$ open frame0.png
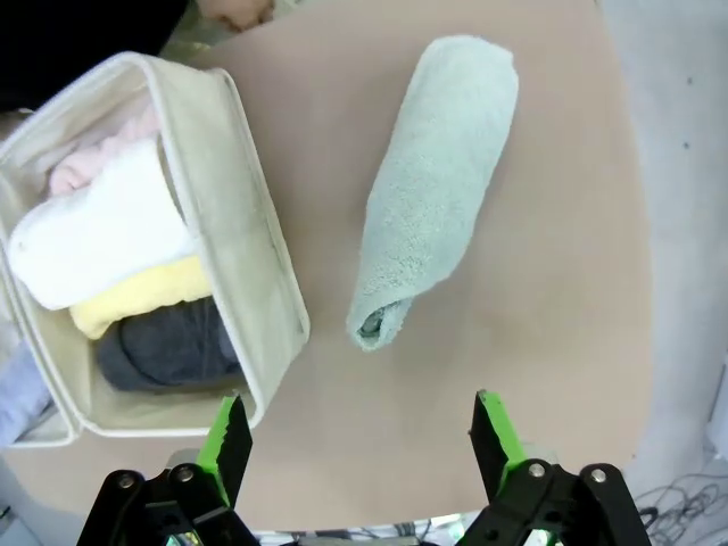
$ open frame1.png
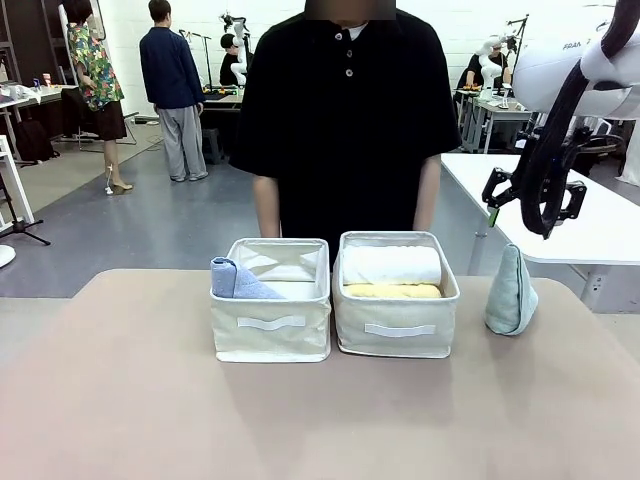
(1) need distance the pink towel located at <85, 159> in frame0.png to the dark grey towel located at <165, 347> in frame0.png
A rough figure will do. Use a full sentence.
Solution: Measured point to point, the pink towel located at <85, 159> in frame0.png and the dark grey towel located at <165, 347> in frame0.png are 7 inches apart.
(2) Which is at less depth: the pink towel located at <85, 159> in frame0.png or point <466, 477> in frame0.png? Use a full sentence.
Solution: Between the pink towel located at <85, 159> in frame0.png and point <466, 477> in frame0.png, the one more in the foreground is the pink towel located at <85, 159> in frame0.png.
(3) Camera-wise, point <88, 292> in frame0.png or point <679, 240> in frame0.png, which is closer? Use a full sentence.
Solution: Of point <88, 292> in frame0.png and point <679, 240> in frame0.png, the lower depth value goes to point <88, 292> in frame0.png.
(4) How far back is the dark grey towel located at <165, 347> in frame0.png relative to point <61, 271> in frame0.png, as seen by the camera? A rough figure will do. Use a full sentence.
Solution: The dark grey towel located at <165, 347> in frame0.png is farther from the camera than point <61, 271> in frame0.png by 3 inches.
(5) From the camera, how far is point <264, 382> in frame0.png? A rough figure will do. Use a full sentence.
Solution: Measured from the camera, point <264, 382> in frame0.png is 11 inches away.
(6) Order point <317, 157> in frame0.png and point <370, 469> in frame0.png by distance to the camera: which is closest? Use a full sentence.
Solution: In the depth comparison of point <317, 157> in frame0.png and point <370, 469> in frame0.png, the closer one is point <317, 157> in frame0.png.
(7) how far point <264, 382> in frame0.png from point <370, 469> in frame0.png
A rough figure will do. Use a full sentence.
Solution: From point <264, 382> in frame0.png to point <370, 469> in frame0.png it is 10 inches.
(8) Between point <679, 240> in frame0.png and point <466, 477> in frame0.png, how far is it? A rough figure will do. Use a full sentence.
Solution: As the crow flies, point <466, 477> in frame0.png to point <679, 240> in frame0.png is 51 inches.
